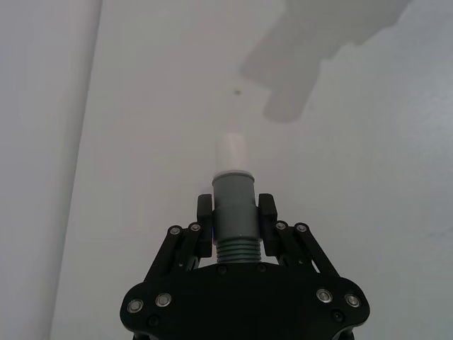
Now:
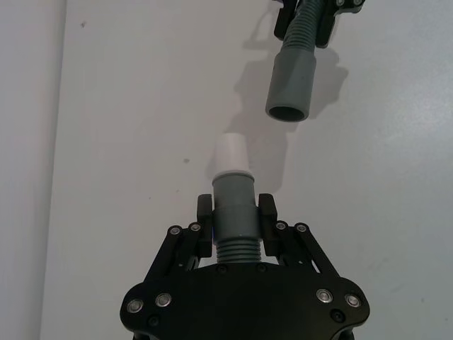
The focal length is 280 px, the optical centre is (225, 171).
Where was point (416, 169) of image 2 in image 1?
out of view
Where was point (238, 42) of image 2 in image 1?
out of view
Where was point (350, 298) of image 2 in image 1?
on the gripper
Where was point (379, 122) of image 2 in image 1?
out of view
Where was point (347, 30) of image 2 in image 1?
out of view
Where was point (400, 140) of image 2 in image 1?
out of view
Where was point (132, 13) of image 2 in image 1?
out of view
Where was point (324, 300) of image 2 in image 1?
on the gripper
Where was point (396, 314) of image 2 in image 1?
out of view
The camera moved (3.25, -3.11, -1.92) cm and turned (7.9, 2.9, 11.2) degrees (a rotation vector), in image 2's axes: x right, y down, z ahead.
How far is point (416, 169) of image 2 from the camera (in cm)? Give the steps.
In image 1: out of view, so can't triangulate
Estimated depth ≈ 18.0 cm
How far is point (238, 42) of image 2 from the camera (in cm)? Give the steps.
In image 1: out of view, so can't triangulate
Estimated depth ≈ 25.7 cm
